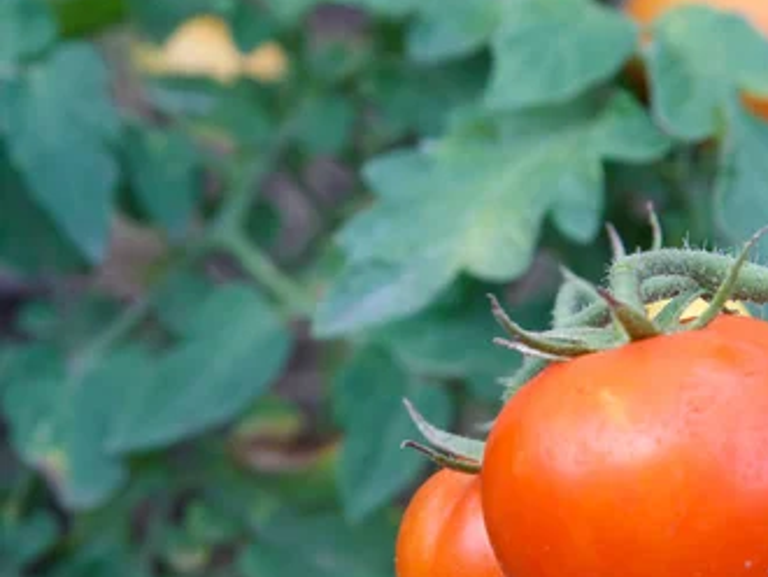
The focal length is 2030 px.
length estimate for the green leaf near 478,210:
0.100 m
